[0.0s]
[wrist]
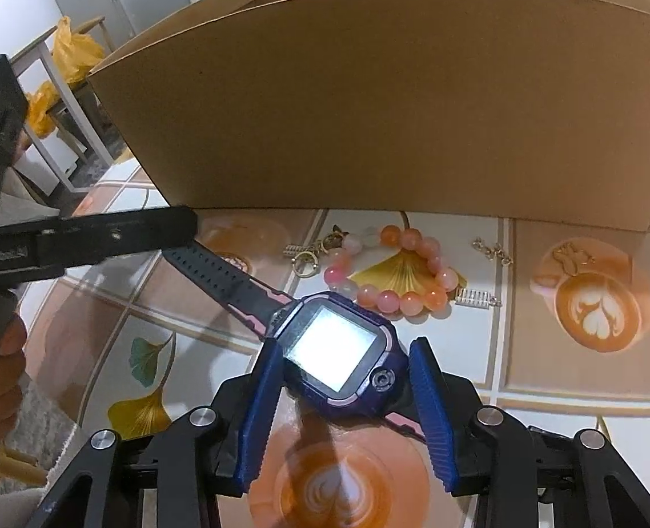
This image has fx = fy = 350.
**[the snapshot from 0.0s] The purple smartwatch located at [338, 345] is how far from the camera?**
11.8 cm.

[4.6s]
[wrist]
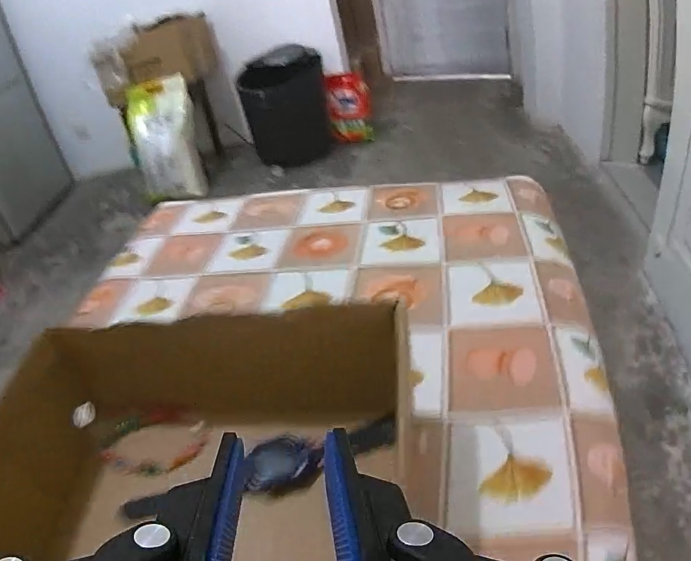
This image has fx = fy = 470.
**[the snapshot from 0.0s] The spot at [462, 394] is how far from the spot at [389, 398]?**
3.1 cm.

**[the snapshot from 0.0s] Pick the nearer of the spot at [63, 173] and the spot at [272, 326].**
The spot at [272, 326].

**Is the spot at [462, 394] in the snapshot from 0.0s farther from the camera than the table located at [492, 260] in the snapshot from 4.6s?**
No.

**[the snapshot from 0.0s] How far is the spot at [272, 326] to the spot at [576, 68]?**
15.1 cm.

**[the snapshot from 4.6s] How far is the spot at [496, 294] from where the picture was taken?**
38.9 cm.

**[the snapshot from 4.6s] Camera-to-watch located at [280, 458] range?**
28.0 cm.

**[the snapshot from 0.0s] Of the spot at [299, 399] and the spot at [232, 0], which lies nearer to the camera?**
The spot at [299, 399].

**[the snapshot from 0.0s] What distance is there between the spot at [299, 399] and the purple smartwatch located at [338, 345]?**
2.7 cm.

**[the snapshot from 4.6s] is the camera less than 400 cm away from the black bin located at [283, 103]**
Yes.

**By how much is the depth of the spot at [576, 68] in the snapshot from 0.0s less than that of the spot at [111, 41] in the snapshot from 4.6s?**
144.1 cm.

